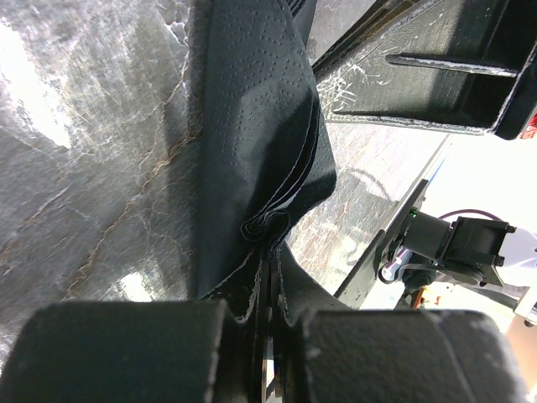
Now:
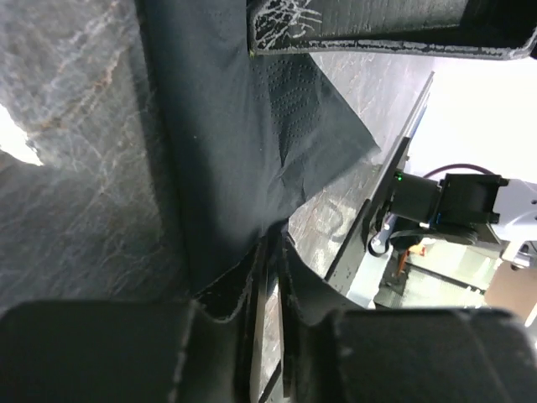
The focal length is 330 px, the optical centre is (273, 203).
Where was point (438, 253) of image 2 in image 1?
[453, 304]
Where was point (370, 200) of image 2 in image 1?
[384, 231]
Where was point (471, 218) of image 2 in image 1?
[477, 259]
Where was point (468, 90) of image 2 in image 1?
[488, 142]
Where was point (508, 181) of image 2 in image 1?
[514, 229]
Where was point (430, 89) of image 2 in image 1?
[451, 138]
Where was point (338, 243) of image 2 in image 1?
[350, 266]
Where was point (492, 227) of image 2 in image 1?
[497, 269]
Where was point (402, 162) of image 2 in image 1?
[418, 201]
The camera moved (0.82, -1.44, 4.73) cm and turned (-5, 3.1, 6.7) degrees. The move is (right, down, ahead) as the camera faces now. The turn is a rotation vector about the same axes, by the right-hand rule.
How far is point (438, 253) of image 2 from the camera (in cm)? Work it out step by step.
In image 1: (453, 304)
Lens distortion: small
Corrected for the turn = (453, 304) rotated by (5, -3.1, -6.7) degrees = (436, 252)
Parallax in x = 436 − 438 = -2 px, too small to triangulate
Depth by eye ≈ 391.7 cm
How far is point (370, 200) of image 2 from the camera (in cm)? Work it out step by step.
In image 1: (384, 231)
Lens distortion: small
Corrected for the turn = (384, 231) rotated by (5, -3.1, -6.7) degrees = (365, 190)
Parallax in y = 190 − 200 = -10 px
Pixels from centre = 190 − 203 = -13 px
Depth = (focal length × move down − pixels from centre × move ahead) / parallax = (330 × (-1.44) − (-13) × 4.73) / (-10) = (-475.2 − (-61.49)) / (-10) = -413.71 / (-10) = 41.4 cm
